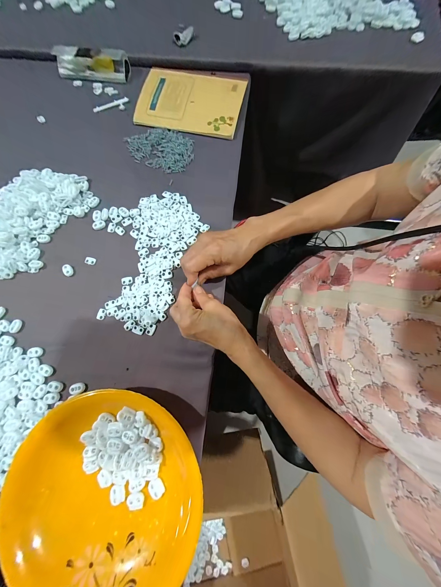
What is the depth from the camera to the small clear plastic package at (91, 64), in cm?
42.8
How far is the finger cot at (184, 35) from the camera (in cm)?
42.6
